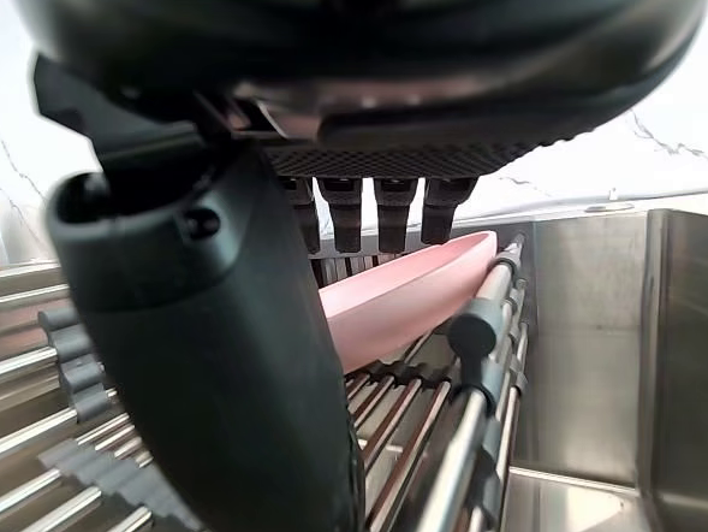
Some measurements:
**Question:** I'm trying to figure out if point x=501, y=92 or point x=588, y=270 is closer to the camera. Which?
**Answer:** Point x=501, y=92.

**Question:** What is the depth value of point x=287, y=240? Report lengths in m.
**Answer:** About 0.057 m.

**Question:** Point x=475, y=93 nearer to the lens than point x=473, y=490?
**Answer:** Yes.

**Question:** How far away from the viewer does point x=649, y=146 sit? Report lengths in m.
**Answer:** About 0.292 m.

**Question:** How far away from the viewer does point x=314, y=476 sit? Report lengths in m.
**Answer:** About 0.057 m.

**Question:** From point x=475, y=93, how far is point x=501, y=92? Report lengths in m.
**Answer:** About 0.003 m.

